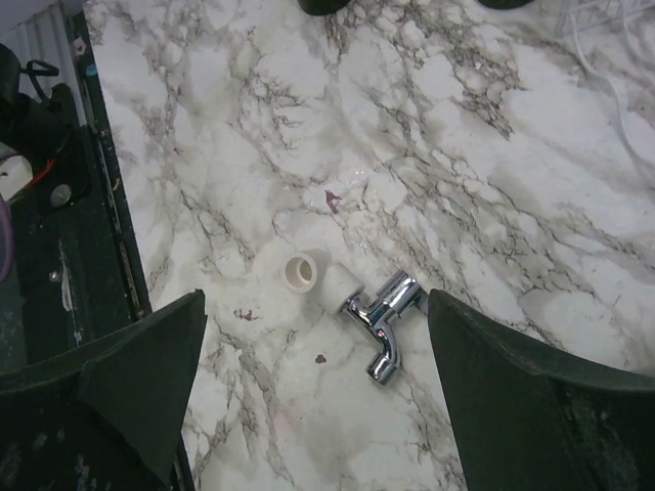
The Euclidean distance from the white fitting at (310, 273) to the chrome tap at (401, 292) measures 7.3 centimetres.
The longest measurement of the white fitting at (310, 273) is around 5.6 centimetres.
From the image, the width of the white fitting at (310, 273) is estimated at 3.2 centimetres.
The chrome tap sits 31.3 centimetres from the camera.
